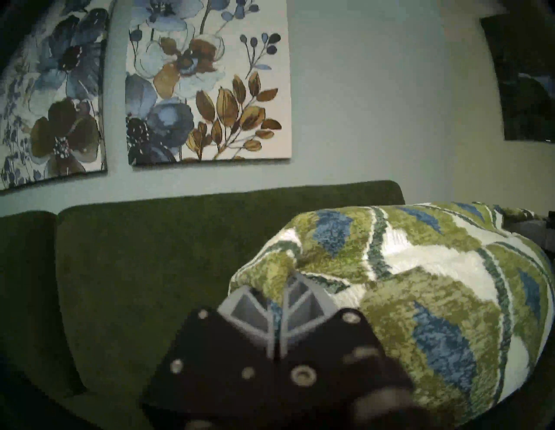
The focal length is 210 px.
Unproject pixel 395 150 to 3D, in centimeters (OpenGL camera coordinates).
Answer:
(62.2, 34.4, -105.0)

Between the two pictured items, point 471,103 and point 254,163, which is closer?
point 254,163

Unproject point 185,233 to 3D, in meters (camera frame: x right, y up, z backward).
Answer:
(-0.200, -0.038, -0.451)

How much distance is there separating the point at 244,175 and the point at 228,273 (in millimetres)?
485

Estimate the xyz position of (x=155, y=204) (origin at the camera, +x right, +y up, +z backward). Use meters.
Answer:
(-0.279, 0.027, -0.467)

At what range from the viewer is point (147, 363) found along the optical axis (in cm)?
37.5

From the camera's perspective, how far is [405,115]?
103.2 centimetres

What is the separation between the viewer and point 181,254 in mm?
436

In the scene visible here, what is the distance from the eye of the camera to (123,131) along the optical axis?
2.207 feet

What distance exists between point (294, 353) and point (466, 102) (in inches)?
69.31

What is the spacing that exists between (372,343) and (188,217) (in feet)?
1.527

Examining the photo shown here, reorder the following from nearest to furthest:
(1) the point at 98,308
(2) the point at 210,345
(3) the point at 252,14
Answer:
(2) the point at 210,345 < (1) the point at 98,308 < (3) the point at 252,14

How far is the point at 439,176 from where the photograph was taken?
3.937 feet

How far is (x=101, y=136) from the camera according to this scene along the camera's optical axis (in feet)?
2.108

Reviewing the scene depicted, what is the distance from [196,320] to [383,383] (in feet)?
0.214

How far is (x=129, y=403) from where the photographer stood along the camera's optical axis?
35.8 centimetres

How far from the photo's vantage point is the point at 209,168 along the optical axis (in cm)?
79.5

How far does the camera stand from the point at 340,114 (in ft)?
3.010

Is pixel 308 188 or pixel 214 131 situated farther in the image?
pixel 214 131

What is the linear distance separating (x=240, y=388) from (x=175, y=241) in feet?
1.456

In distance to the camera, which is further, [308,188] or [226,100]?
[226,100]

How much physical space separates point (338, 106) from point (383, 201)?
53.0 centimetres

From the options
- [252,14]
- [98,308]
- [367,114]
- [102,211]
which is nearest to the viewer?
[98,308]
